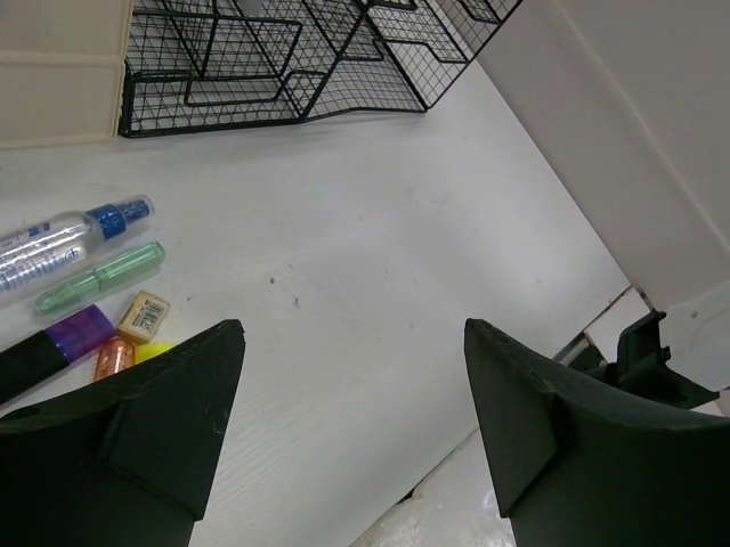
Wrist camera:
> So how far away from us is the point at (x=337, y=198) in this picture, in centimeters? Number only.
46.0
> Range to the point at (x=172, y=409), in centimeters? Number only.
9.7
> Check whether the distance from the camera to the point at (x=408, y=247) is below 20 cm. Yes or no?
no
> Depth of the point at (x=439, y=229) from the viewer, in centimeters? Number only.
52.3
